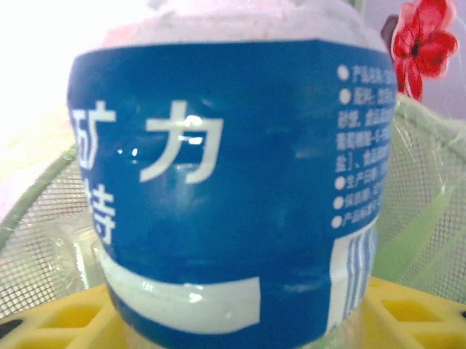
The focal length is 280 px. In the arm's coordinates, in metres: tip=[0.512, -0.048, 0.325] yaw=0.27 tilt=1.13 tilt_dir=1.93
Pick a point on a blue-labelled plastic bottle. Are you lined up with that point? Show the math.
Blue-labelled plastic bottle: pixel (233, 189)
Where the gripper would land if lowered straight down: (240, 285)
Offset right in the picture: about 0.009 m, after correcting for the viewing angle (in raw pixels, the point is left of the landing spot)
Offset up in the picture: about 0.000 m
Picture right, in the arm's axes = (cos(yaw), sin(yaw)) = (cos(0.27), sin(0.27)) = (0.964, 0.267)
Picture up, in the arm's axes = (-sin(yaw), cos(yaw)) = (-0.267, 0.964)
Move = offset right * picture right + offset up * picture up = 0.009 * (0.964, 0.267) + 0.000 * (-0.267, 0.964) = (0.009, 0.002) m
New position = tip + move = (0.512, -0.048) + (0.009, 0.002) = (0.521, -0.046) m
Distance to move = sqrt(0.009^2 + 0.002^2) = 0.009 m
Lined up (within 0.02 m)? 0.009 < 0.02, so yes
